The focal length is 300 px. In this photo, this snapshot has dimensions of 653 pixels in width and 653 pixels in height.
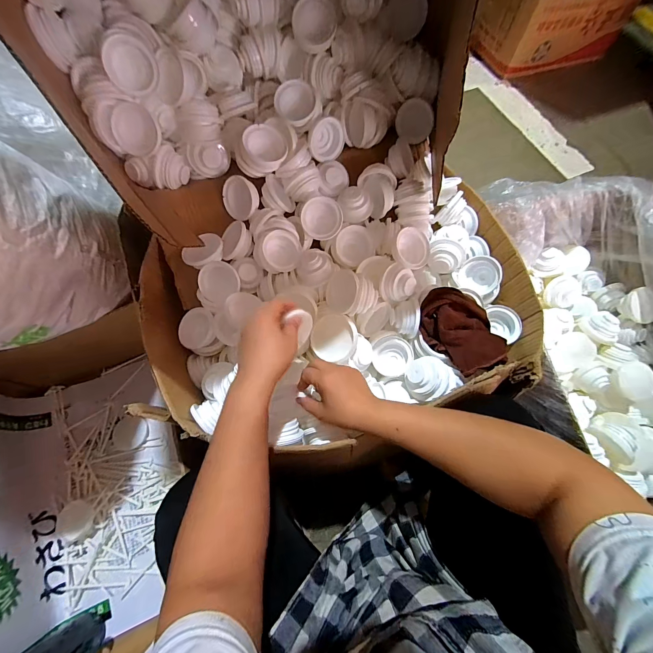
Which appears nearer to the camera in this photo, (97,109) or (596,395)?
(97,109)

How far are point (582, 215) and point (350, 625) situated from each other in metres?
0.899

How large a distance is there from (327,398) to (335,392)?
1.3 centimetres

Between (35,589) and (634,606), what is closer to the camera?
(634,606)

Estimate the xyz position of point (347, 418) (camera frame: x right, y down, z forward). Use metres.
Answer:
(0.027, 0.116, 0.385)

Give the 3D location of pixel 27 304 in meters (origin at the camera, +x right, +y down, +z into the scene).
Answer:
(-0.449, -0.033, 0.457)

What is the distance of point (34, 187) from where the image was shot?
1.492 feet

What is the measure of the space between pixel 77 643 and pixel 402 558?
0.632 metres

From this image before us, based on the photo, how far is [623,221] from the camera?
680 mm

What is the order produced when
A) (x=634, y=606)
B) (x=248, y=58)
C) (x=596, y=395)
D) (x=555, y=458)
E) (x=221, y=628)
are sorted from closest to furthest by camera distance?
(x=634, y=606) < (x=221, y=628) < (x=555, y=458) < (x=248, y=58) < (x=596, y=395)

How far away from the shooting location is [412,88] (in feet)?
1.848

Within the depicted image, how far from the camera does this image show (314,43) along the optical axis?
0.530m

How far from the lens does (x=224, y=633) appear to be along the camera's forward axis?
0.235 metres

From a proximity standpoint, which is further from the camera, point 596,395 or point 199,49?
point 596,395

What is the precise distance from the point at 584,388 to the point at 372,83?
0.770 m

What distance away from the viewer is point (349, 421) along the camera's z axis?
0.384m

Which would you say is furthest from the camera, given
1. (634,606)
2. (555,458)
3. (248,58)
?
(248,58)

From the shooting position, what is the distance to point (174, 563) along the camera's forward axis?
28.7 centimetres

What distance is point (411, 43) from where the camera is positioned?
0.575 m

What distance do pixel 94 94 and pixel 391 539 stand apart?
0.830 meters

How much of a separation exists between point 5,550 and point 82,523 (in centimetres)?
12.2

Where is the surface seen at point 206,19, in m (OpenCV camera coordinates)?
(-0.188, -0.480, 0.476)

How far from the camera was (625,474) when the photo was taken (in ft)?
1.953
